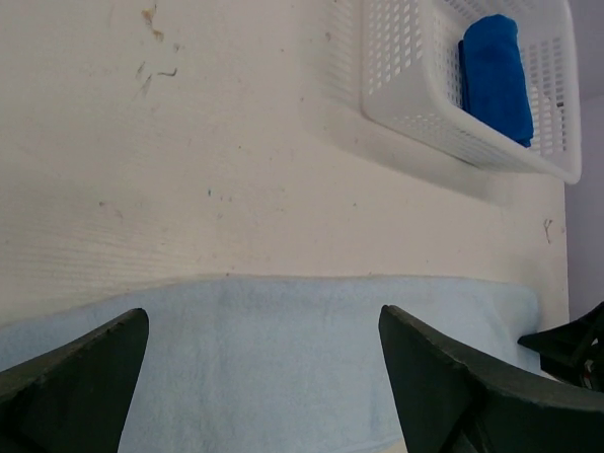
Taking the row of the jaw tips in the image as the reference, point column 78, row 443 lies below it.
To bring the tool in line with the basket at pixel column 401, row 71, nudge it right.
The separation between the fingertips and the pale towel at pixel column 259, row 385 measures 18.1 cm.
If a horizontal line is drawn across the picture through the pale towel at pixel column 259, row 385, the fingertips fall above it.
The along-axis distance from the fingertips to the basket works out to 26.0 cm.
